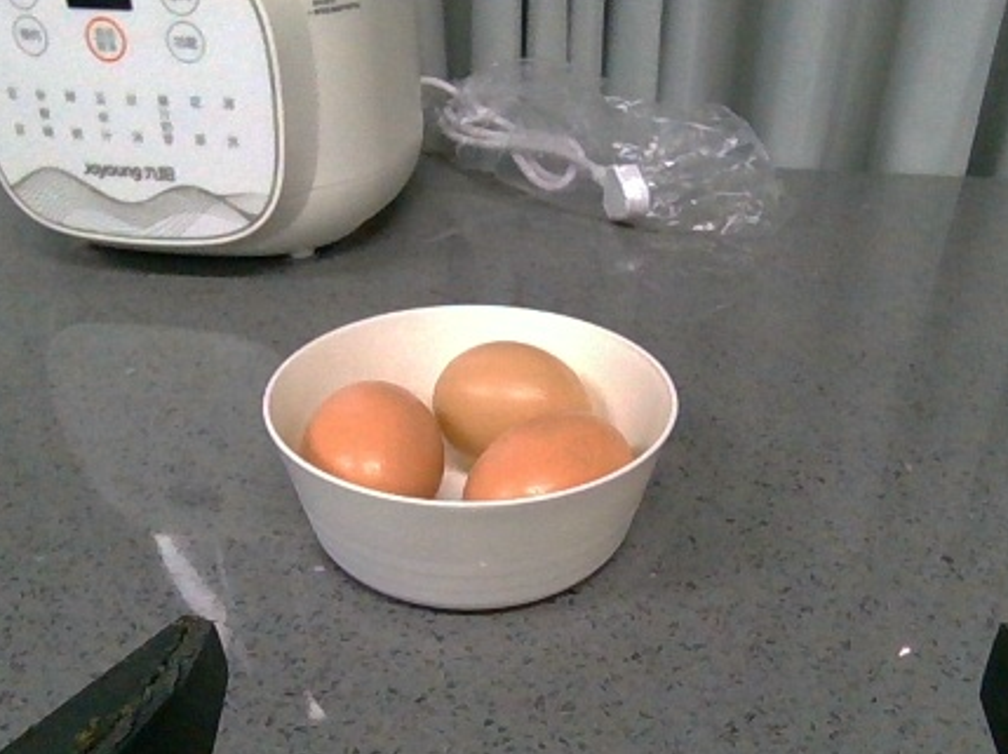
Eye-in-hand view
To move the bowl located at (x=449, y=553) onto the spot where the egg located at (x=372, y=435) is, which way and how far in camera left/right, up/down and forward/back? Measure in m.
left: 0.02 m, up: 0.03 m, forward: 0.03 m
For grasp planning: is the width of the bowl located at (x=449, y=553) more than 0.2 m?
no
